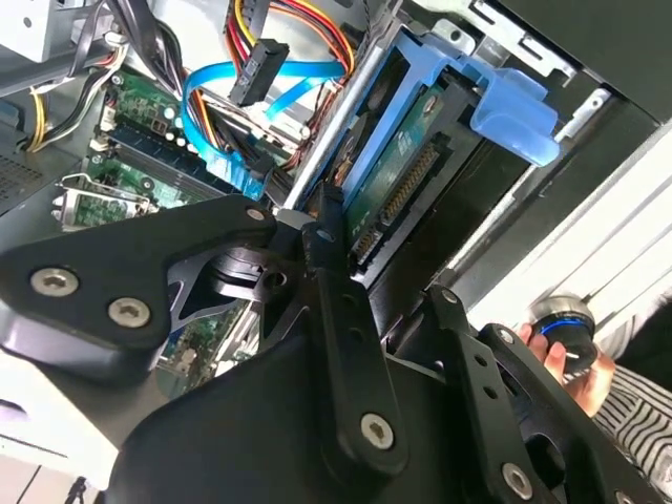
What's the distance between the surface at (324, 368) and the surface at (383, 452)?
About 0.017m
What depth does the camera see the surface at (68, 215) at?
About 0.345m
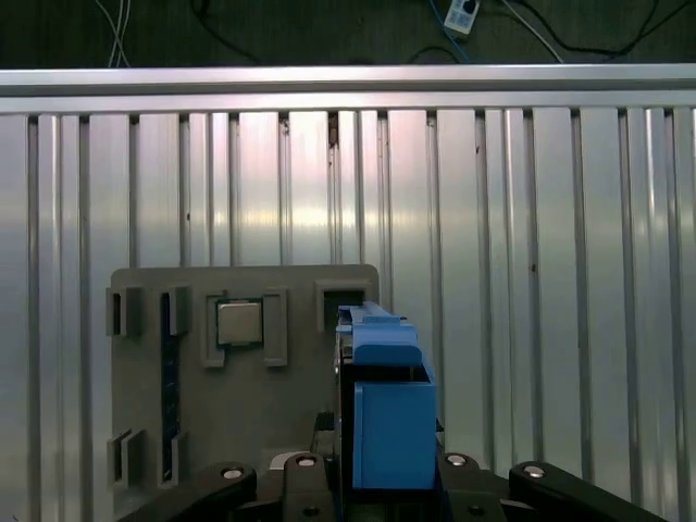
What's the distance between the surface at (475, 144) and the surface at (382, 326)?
About 0.273m
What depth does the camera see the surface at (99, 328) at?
About 0.339m
